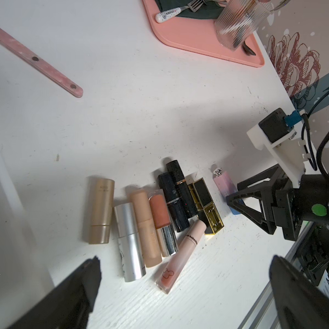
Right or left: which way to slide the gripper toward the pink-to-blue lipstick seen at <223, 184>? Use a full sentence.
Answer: The lateral correction needed for the pink-to-blue lipstick seen at <223, 184> is to the right.
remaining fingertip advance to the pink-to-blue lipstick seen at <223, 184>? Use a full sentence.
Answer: Depth-wise, along the approach, the pink-to-blue lipstick seen at <223, 184> lies in front of the fingers by 20.7cm.
